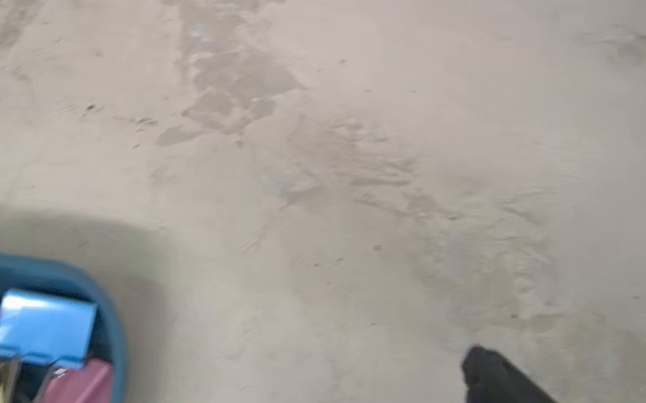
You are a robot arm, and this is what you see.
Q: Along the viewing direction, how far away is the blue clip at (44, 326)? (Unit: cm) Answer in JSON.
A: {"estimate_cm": 26.4}
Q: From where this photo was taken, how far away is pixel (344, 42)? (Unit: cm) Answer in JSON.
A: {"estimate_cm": 39.5}
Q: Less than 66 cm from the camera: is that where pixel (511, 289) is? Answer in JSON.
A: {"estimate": true}
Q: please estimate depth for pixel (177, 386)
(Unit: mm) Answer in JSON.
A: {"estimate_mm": 299}
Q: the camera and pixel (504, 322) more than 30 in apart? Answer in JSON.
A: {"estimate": false}
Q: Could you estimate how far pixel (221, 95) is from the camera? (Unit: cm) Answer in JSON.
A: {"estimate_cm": 36.2}
